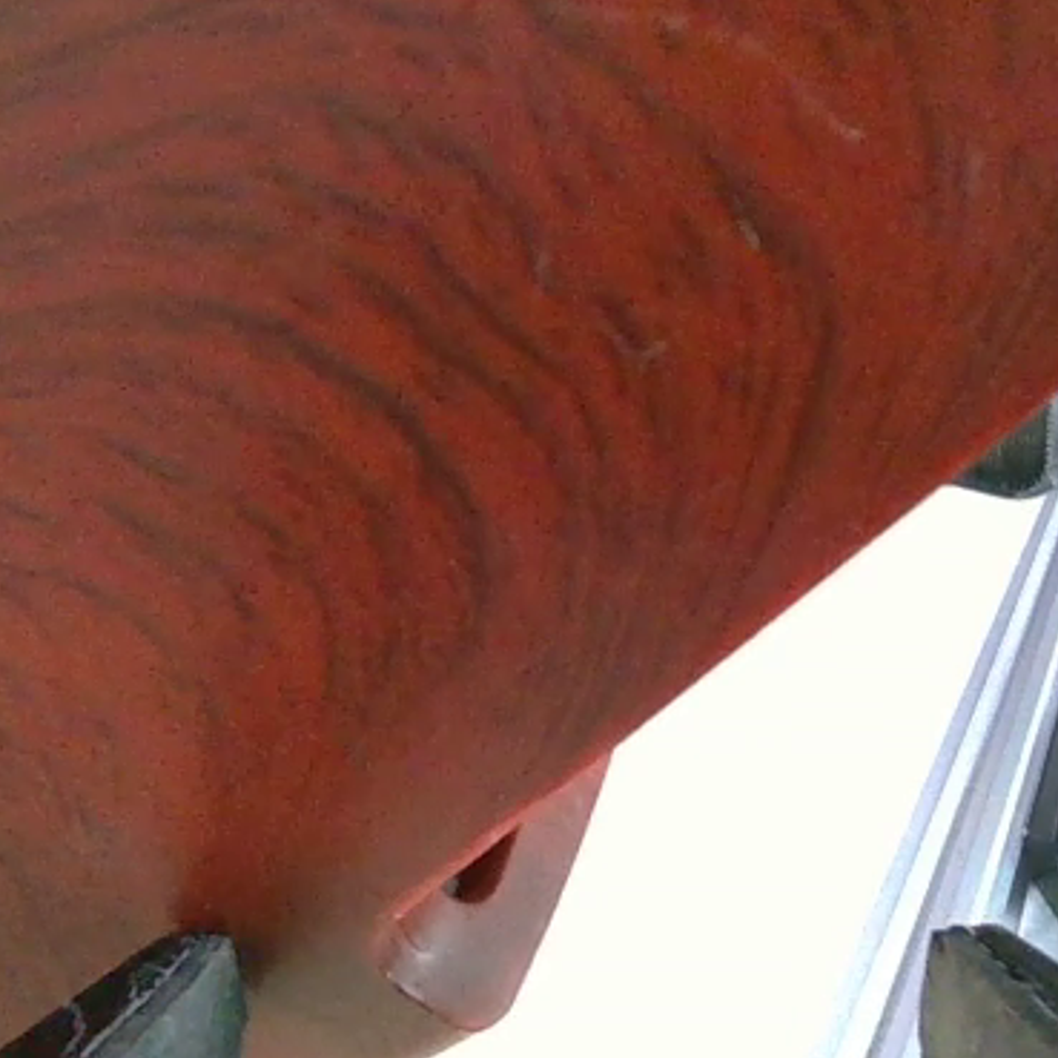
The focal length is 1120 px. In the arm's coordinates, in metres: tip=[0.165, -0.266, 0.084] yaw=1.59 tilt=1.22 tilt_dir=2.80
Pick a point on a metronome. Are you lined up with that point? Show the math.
Metronome: at (362, 394)
Where the gripper would land if lowered vertically: (505, 1017)
Error right in the picture: about -0.044 m
Error up in the picture: about 0.020 m
Picture right, in the arm's axes = (cos(yaw), sin(yaw)) = (cos(1.59), sin(1.59)) = (-0.019, 1.000)
Picture up, in the arm's axes = (-sin(yaw), cos(yaw)) = (-1.000, -0.019)
Move = error right * picture right + error up * picture up = -0.044 * (-0.019, 1.000) + 0.020 * (-1.000, -0.019) = (-0.019, -0.044) m
Target = tip + move = (0.165, -0.266) + (-0.019, -0.044) = (0.146, -0.310) m
Distance to move = sqrt((-0.019)^2 + (-0.044)^2) = 0.048 m
Lined up (within 0.02 m)? 0.048 >= 0.02, so no
